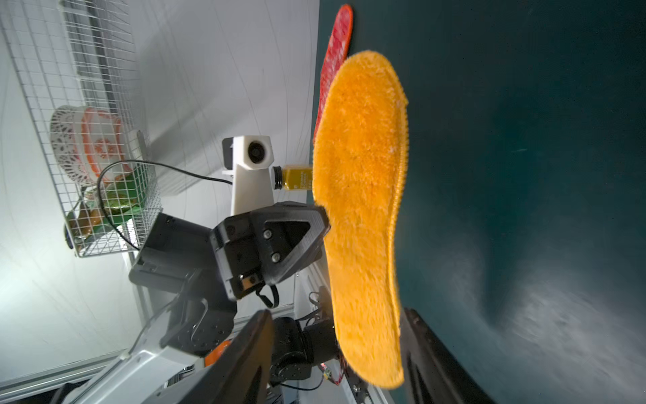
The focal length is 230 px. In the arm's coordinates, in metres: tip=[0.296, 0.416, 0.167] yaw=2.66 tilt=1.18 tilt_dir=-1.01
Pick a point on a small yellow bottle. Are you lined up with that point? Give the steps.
Small yellow bottle: at (292, 177)
Where the gripper would land if lowered vertically: (522, 278)
Error right in the image ≈ -0.320 m
Error up in the image ≈ 0.094 m
Image right, in the arm's axes = (cos(yaw), sin(yaw)) = (cos(2.66), sin(2.66)) = (-0.886, 0.463)
Image up, in the arm's axes = (-sin(yaw), cos(yaw)) = (-0.463, -0.886)
Move = error right × image right + error up × image up = -0.320 × (-0.886, 0.463) + 0.094 × (-0.463, -0.886) = (0.240, -0.231) m
New position = tip + move = (0.296, 0.416) + (0.240, -0.231) = (0.536, 0.185) m
Distance to move = √(0.240² + (-0.231)²) = 0.333 m
Lined up (within 0.02 m)? 0.333 ≥ 0.02, so no
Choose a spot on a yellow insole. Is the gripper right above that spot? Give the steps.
Yellow insole: at (362, 136)
Where the gripper would land if lowered vertically: (522, 278)
Error right in the image ≈ -0.043 m
Error up in the image ≈ 0.091 m
Image right, in the arm's axes = (cos(yaw), sin(yaw)) = (cos(2.66), sin(2.66)) = (-0.886, 0.463)
Image up, in the arm's axes = (-sin(yaw), cos(yaw)) = (-0.463, -0.886)
Move = error right × image right + error up × image up = -0.043 × (-0.886, 0.463) + 0.091 × (-0.463, -0.886) = (-0.004, -0.101) m
New position = tip + move = (0.296, 0.416) + (-0.004, -0.101) = (0.292, 0.315) m
Distance to move = √((-0.004)² + (-0.101)²) = 0.101 m
Lined up (within 0.02 m)? 0.101 ≥ 0.02, so no
